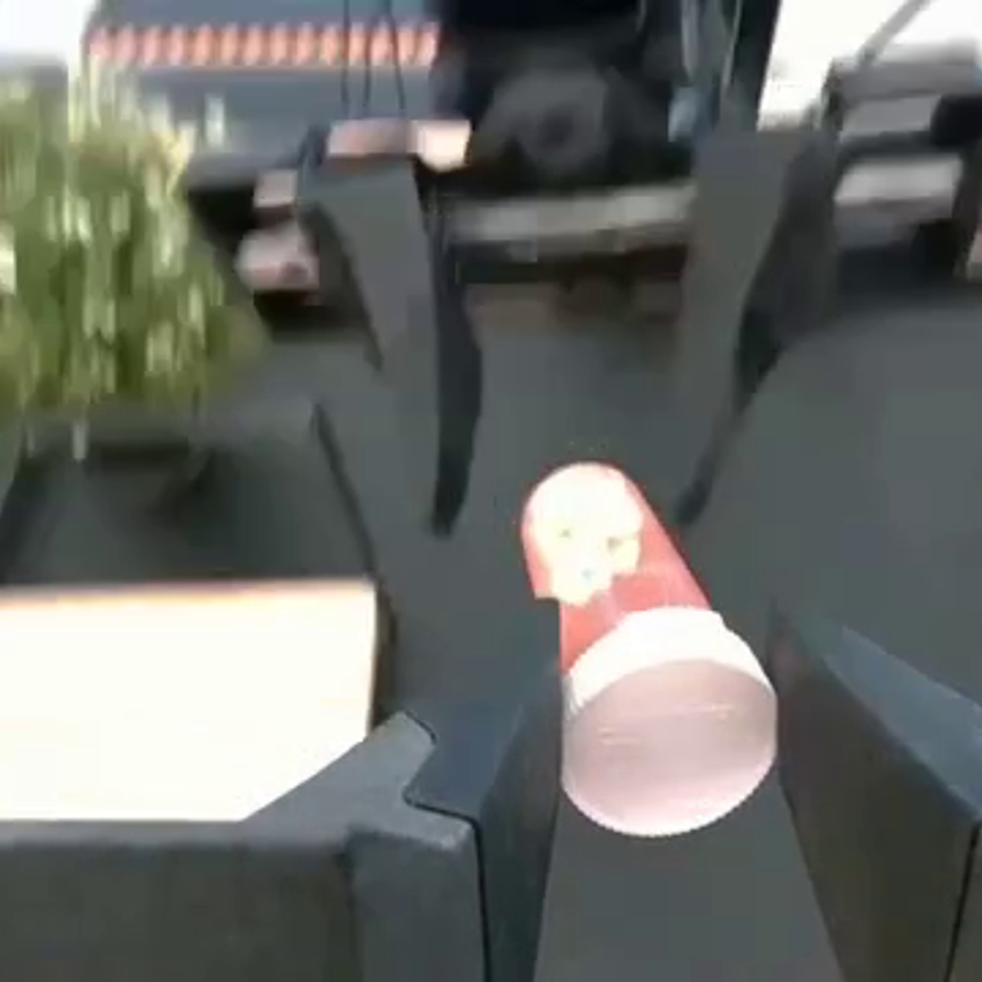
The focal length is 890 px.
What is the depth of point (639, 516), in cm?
14.2
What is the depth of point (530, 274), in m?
0.220
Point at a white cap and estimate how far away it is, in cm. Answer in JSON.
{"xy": [669, 713], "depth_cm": 9.8}
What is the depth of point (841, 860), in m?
0.084
